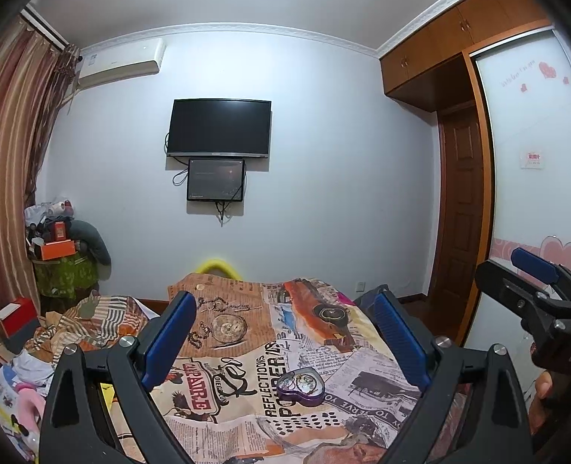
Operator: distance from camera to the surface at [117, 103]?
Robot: 4.1 feet
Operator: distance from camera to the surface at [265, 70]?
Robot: 4.9 feet
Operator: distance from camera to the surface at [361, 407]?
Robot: 1.1 feet
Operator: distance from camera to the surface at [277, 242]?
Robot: 5.6 feet
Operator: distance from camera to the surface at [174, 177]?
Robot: 4.8 feet
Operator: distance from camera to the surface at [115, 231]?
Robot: 4.6 feet
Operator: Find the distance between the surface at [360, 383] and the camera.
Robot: 1.4 feet
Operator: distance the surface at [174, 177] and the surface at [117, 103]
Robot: 2.9 feet
